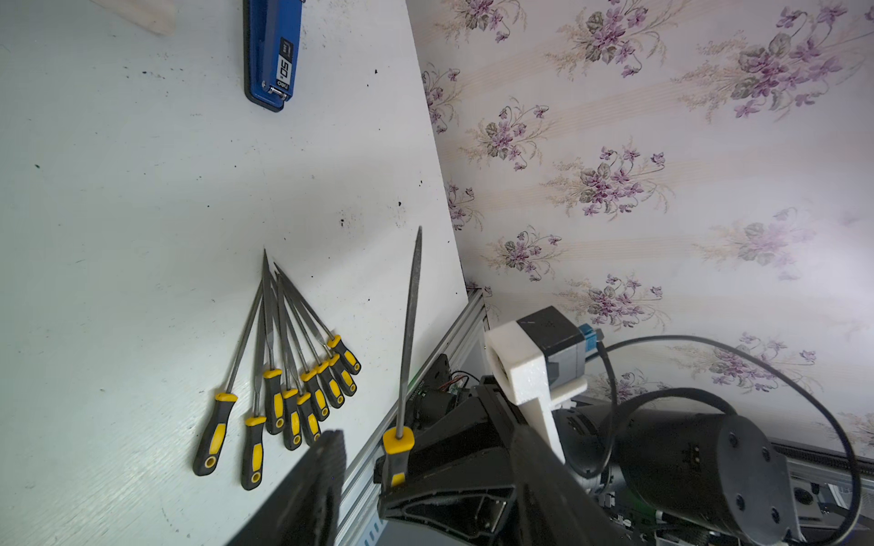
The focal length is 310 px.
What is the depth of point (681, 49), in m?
0.445
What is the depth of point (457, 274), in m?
0.671
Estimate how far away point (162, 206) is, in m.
0.245
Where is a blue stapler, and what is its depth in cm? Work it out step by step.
Location: (271, 17)
Edge pixels: (244, 55), (297, 55)
Apparent size = 297 - 244 = 53 px
Real size ~ 5.3 cm
Distance = focal length * real size / apparent size = 310 * 5.3 / 53 = 31.0 cm
